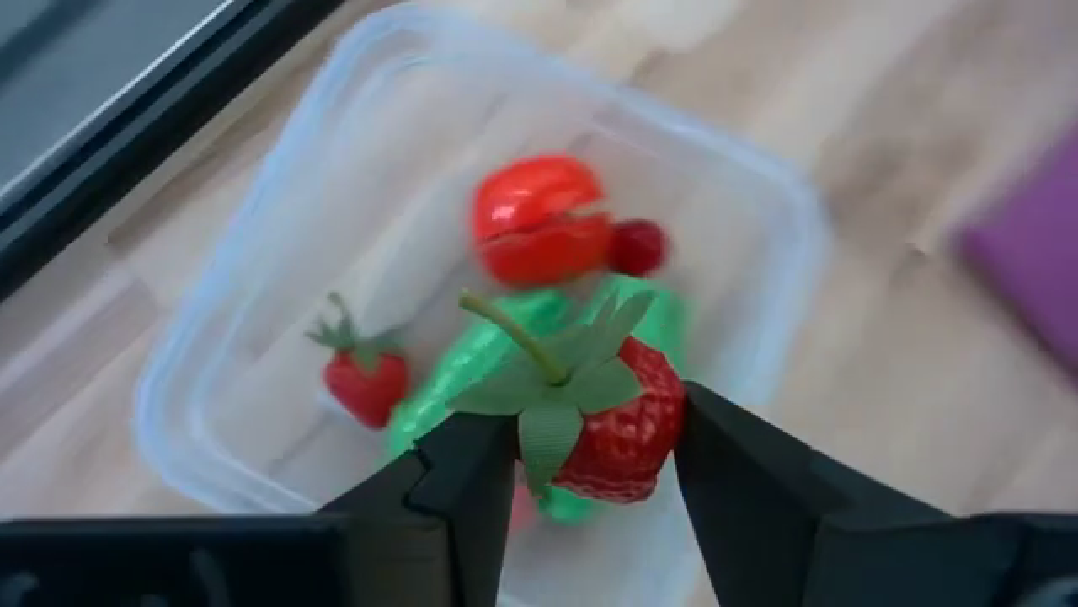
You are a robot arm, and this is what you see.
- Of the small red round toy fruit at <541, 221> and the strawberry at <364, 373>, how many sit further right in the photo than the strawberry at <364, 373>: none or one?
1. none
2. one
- 2.
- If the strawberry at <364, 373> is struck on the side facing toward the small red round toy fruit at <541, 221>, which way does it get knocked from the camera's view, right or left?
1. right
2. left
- 2.
